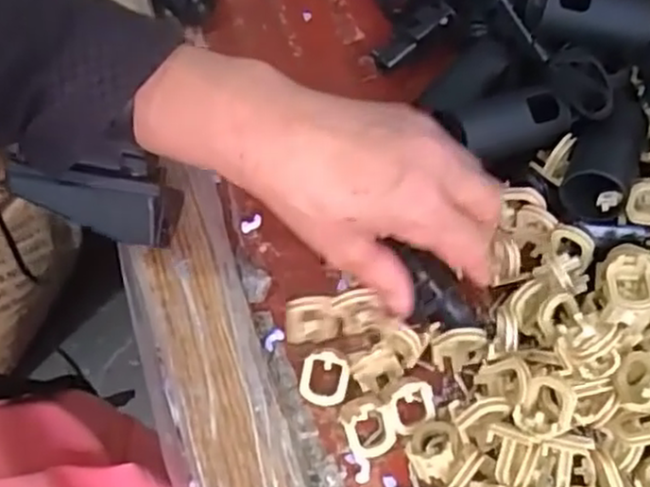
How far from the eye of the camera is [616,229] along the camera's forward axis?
0.347 m

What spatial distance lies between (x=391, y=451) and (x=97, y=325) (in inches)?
32.86

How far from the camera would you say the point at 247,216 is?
371 millimetres

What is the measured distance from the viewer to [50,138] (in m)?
0.281

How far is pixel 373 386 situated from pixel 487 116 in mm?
141

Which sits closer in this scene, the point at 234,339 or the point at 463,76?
the point at 234,339

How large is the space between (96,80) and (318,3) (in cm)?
20.6

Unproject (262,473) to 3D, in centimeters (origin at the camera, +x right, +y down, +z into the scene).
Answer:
(-2.6, 9.6, 30.3)

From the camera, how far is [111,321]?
3.532ft

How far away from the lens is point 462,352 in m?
0.340

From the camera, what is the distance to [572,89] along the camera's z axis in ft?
1.147

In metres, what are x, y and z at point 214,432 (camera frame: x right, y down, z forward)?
(-0.047, 0.081, 0.312)

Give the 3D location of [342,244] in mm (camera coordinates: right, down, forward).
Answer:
(7, 1, 305)

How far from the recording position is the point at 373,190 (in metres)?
0.286

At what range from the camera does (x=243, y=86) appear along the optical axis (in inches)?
11.37

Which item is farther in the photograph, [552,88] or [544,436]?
[552,88]

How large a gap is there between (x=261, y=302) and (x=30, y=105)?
138 mm

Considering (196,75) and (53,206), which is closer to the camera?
(196,75)

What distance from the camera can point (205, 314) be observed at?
0.335m

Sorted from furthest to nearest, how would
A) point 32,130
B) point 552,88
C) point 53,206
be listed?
point 552,88 → point 53,206 → point 32,130

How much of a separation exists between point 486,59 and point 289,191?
0.160m

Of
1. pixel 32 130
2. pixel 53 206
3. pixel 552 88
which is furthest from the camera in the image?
pixel 552 88

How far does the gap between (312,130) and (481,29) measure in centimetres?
16.5
